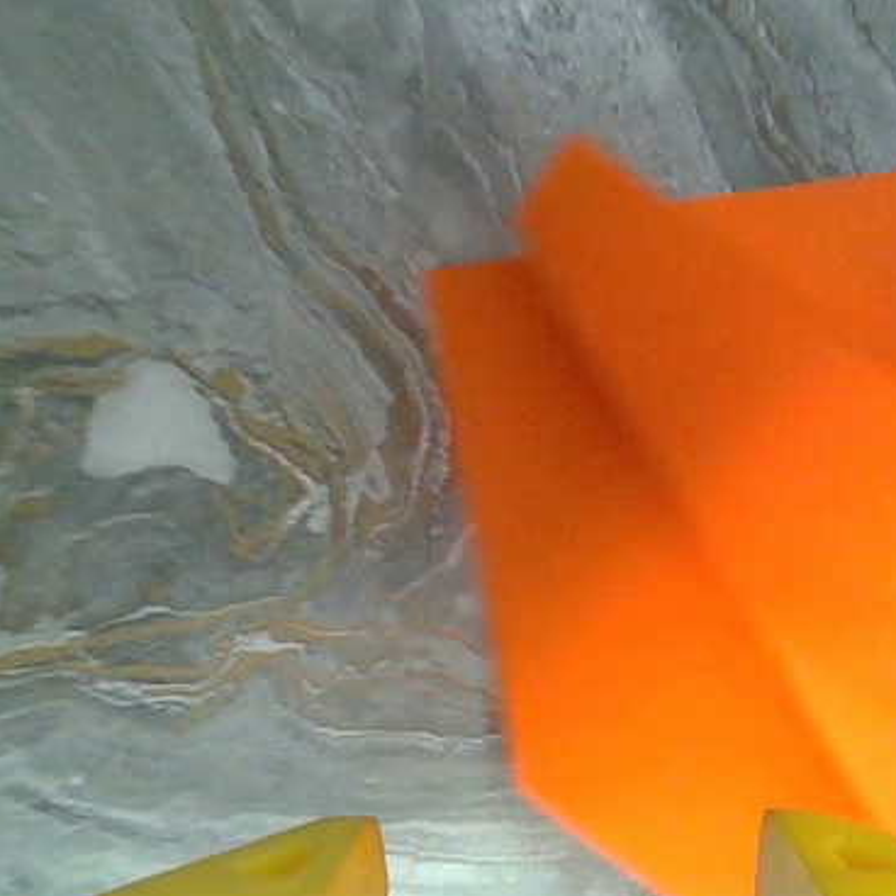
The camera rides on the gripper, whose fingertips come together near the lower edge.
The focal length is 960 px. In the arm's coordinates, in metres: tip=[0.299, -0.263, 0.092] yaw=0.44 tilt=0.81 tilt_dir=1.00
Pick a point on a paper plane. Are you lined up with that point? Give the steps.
Paper plane: pixel (785, 553)
Spot straight below the gripper: (244, 711)
Error right in the picture ~ 0.069 m
Error up in the picture ~ 0.024 m
Picture right, in the arm's axes = (cos(yaw), sin(yaw)) = (cos(0.44), sin(0.44)) = (0.905, 0.426)
Picture up, in the arm's axes = (-sin(yaw), cos(yaw)) = (-0.426, 0.905)
Move = error right * picture right + error up * picture up = 0.069 * (0.905, 0.426) + 0.024 * (-0.426, 0.905) = (0.052, 0.051) m
Goal = tip + move = (0.299, -0.263) + (0.052, 0.051) = (0.351, -0.212) m
Length of the move = sqrt(0.052**2 + 0.051**2) = 0.073 m
Lined up (within 0.02 m)? 0.073 >= 0.02, so no
